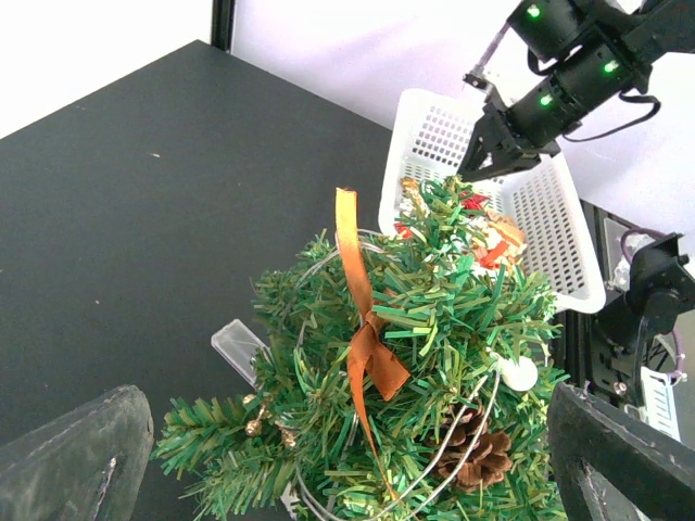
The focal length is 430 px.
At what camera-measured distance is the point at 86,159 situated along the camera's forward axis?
508 mm

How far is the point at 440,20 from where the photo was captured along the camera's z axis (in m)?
0.672

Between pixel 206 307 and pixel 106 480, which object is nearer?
pixel 106 480

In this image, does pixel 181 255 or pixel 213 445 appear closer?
pixel 213 445

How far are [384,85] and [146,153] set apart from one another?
0.436 m

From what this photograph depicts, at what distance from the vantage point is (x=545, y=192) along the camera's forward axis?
62.7cm

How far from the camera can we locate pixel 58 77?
0.528 meters

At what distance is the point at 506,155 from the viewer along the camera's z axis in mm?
454

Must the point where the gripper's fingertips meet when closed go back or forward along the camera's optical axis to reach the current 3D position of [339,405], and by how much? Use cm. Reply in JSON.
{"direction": "forward", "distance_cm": 8.1}

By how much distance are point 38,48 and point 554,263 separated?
66.9 centimetres

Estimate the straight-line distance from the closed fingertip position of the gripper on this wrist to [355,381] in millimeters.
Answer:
66

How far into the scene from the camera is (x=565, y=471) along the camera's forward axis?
8.8cm

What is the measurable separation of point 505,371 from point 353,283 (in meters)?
0.078

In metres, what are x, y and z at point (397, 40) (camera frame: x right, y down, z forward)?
(0.081, -0.375, 0.713)

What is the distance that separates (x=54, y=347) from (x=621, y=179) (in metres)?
0.853

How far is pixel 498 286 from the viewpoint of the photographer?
0.526 ft

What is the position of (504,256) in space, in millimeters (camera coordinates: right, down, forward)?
(209, -9, 575)

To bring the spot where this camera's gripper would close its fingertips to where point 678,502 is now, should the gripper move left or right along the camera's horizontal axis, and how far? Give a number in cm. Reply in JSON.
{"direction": "right", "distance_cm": 4.5}

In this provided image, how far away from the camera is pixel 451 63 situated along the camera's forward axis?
71.0 cm

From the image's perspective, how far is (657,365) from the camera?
56.6cm

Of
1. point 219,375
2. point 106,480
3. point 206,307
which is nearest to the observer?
point 106,480

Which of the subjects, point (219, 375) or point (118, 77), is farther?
point (118, 77)

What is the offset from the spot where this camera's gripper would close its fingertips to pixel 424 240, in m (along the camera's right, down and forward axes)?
(0.028, -0.042, 0.067)

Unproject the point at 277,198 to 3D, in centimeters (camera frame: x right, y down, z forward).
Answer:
(-9.4, -8.6, 56.0)

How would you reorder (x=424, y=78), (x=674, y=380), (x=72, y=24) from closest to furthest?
(x=72, y=24) < (x=674, y=380) < (x=424, y=78)

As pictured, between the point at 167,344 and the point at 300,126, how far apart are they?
41.5cm

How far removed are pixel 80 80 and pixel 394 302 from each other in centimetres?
61.0
